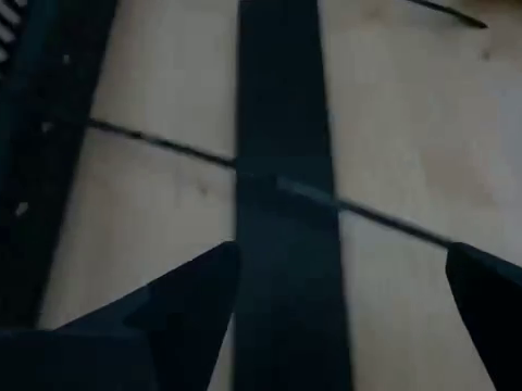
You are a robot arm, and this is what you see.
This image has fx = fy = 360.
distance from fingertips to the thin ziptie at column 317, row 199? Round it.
About 3 in.
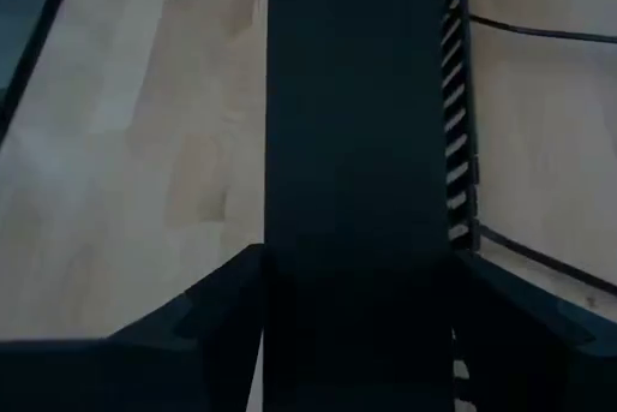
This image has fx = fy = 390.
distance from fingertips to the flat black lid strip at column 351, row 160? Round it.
About 1 in.
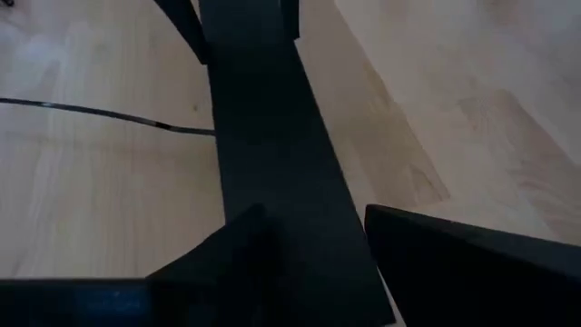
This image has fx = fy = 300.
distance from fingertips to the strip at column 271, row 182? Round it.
About 1 in.
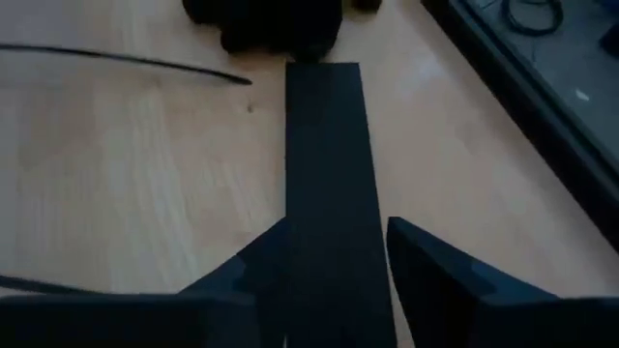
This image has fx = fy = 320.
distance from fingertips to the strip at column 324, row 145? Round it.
About 4 in.
